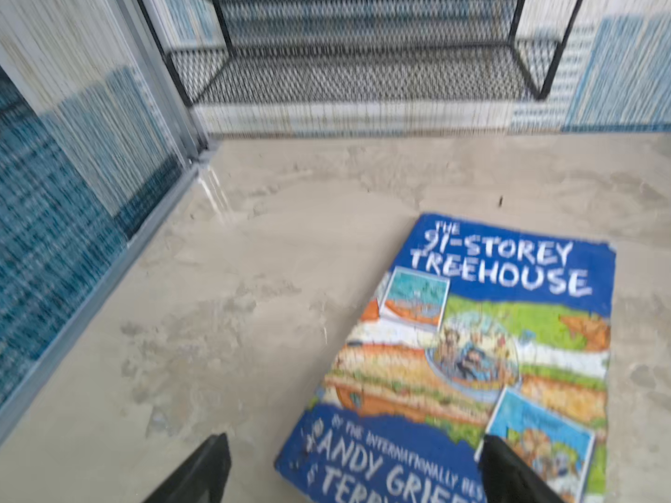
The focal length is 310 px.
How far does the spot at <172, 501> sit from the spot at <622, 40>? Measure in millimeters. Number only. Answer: 506
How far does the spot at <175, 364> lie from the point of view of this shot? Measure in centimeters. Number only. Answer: 22.2
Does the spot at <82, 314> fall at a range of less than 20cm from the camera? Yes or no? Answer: no
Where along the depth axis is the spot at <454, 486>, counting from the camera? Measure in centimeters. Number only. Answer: 13.2
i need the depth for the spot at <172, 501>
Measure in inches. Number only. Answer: 2.7
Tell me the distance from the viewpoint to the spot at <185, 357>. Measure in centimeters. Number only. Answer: 22.4
